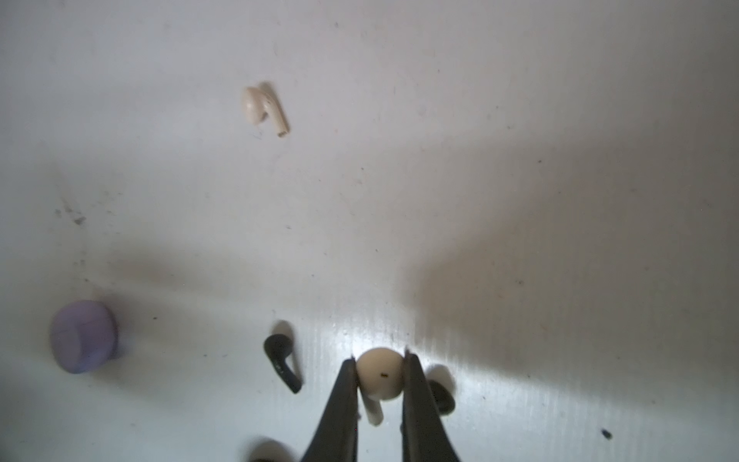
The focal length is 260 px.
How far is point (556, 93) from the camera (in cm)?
10.7
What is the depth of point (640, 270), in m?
0.100
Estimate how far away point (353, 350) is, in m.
0.138
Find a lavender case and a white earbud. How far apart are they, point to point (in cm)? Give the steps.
Lavender case: at (83, 338), depth: about 17.9 cm
White earbud: at (377, 379), depth: about 8.6 cm
Difference across the image: about 20.5 cm
Depth difference = 17.9 - 8.6 = 9.3 cm
Total distance = sqrt(difference across the image^2 + depth difference^2) = sqrt(20.5^2 + 9.3^2) = 22.5 cm
